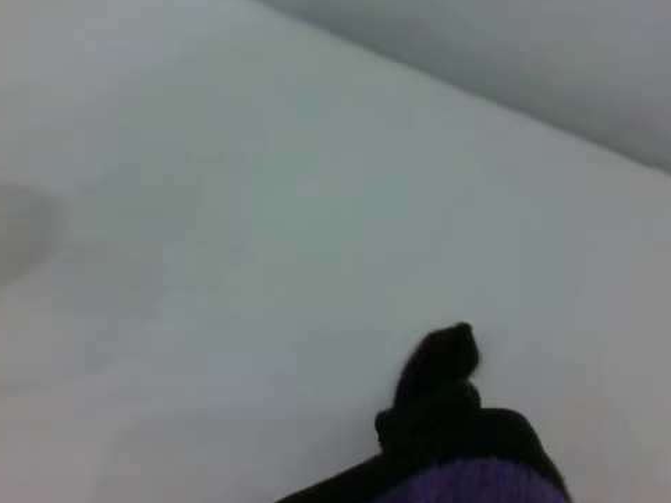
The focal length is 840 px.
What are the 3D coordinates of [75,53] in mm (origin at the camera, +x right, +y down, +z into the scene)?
(-149, -114, 479)

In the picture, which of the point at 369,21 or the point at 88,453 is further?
the point at 369,21

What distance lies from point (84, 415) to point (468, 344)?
6.08 inches

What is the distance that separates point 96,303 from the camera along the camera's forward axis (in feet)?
1.160

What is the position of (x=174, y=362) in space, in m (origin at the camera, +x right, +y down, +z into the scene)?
(-0.064, 0.044, 0.336)

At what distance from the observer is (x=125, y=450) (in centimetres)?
30.8

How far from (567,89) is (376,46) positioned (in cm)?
12.0

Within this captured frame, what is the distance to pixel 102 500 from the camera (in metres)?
0.292

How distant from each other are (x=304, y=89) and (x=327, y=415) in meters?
0.213

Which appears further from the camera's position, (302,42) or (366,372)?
(302,42)

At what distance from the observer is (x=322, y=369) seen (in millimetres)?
340

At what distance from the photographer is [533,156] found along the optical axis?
0.447 meters

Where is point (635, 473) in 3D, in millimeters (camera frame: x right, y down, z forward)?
(111, 82, 322)

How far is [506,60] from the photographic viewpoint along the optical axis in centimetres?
47.3

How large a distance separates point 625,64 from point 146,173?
249mm

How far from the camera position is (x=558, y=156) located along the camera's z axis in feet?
1.473

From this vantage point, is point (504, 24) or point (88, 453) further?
point (504, 24)

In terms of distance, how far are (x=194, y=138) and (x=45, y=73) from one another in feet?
0.333

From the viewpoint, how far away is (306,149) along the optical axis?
43.5cm

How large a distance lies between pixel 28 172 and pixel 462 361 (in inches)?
8.88

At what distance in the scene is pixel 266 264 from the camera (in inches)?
14.83
